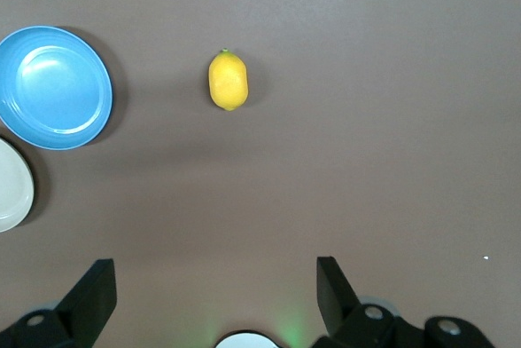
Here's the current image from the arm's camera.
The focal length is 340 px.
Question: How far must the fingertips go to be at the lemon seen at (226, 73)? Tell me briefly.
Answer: The Euclidean distance from the gripper fingertips to the lemon seen at (226, 73) is 36.9cm.

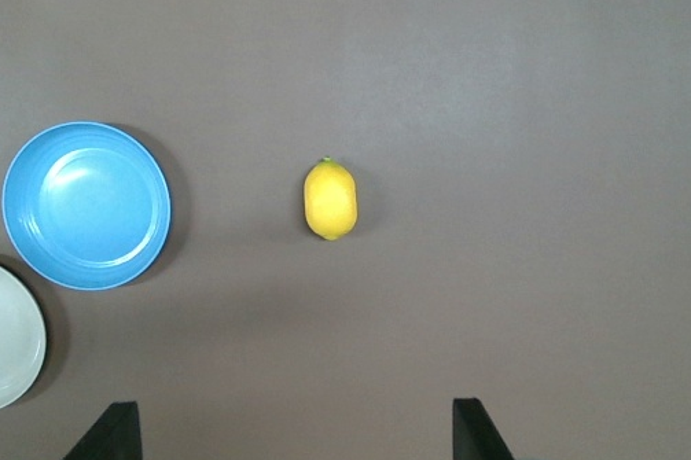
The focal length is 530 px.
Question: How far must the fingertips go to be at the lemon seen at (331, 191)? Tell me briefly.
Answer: The Euclidean distance from the gripper fingertips to the lemon seen at (331, 191) is 42.1cm.

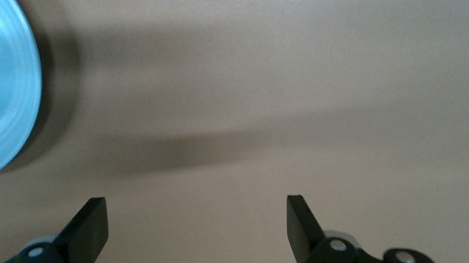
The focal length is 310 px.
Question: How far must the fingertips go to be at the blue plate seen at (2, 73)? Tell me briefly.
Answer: The Euclidean distance from the gripper fingertips to the blue plate seen at (2, 73) is 17.3cm.

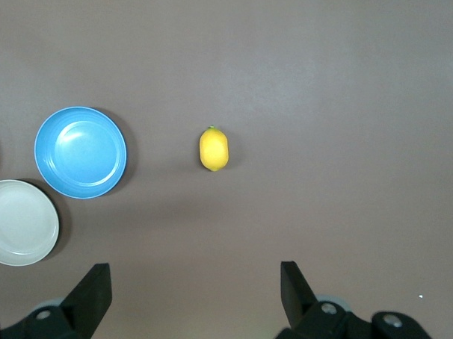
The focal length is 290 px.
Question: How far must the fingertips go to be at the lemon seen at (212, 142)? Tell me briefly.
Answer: The Euclidean distance from the gripper fingertips to the lemon seen at (212, 142) is 42.0cm.

